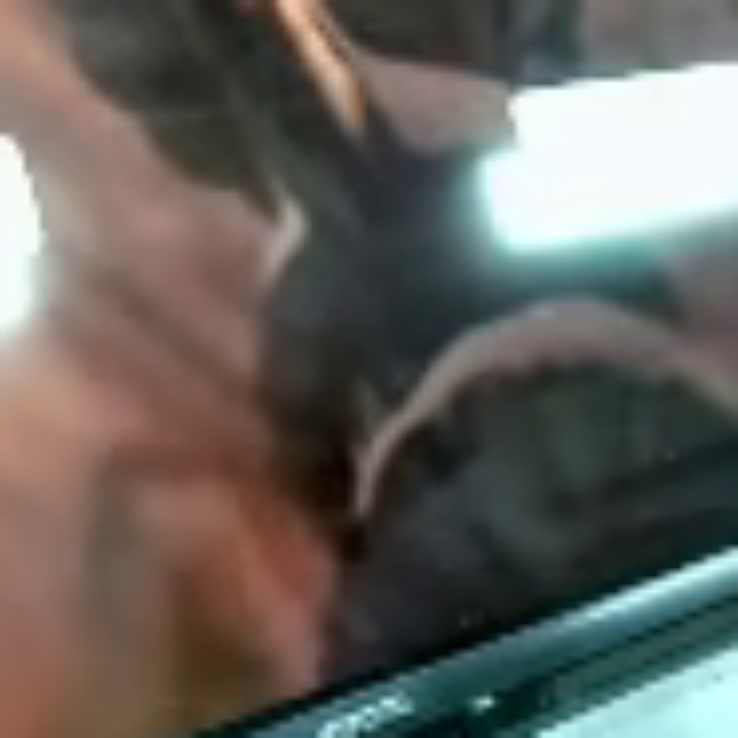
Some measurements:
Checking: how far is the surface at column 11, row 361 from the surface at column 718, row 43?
About 262mm
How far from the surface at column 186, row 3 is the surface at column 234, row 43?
About 14mm
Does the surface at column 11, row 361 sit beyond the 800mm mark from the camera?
No
